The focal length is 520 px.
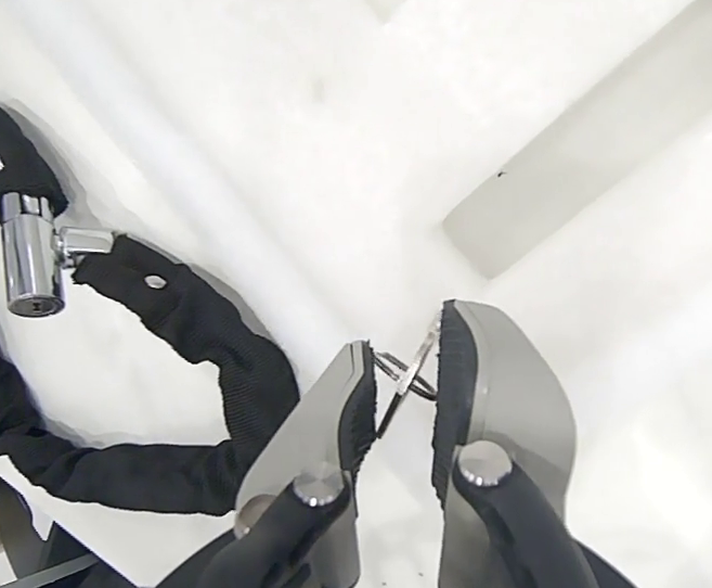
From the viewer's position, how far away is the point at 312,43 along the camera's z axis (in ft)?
0.505

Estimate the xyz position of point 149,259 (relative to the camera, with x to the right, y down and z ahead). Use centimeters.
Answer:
(-8.3, -1.3, 21.6)

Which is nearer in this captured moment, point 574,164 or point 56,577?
point 574,164

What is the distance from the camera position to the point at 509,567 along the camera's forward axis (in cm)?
6.6

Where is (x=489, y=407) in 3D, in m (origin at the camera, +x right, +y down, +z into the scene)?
(0.023, 0.021, 0.091)

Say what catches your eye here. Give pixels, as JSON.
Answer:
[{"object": "small metal key", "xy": [405, 370]}]

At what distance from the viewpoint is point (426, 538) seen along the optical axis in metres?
0.215

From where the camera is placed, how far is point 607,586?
70 millimetres

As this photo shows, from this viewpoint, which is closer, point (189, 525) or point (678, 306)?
point (678, 306)

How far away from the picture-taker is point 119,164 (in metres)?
0.226

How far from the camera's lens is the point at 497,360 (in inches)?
3.81

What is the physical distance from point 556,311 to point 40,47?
22.4cm

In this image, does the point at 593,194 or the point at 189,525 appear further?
the point at 189,525

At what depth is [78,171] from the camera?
235 mm

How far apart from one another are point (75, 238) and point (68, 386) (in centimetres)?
9.3

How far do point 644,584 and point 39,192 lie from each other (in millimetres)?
289

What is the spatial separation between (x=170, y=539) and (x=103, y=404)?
0.080m

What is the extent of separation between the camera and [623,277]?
136 mm
